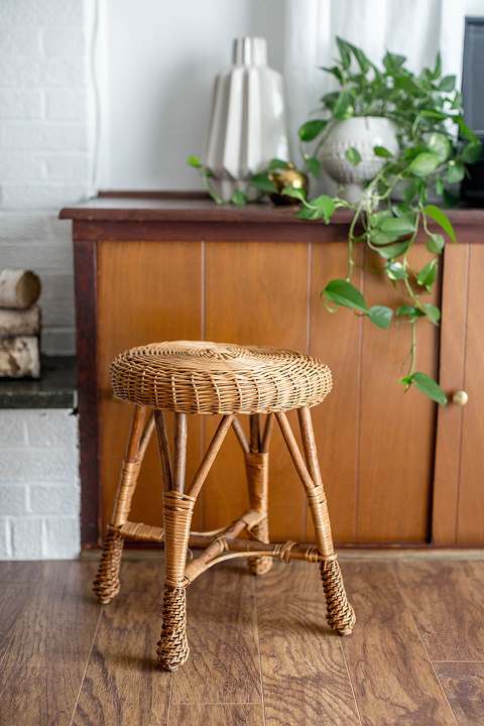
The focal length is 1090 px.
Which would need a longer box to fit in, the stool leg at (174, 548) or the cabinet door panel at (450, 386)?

cabinet door panel

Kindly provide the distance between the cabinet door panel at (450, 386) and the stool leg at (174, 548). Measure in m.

0.58

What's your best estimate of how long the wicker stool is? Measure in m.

0.49

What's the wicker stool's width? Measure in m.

0.29

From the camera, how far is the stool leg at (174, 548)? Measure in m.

1.62

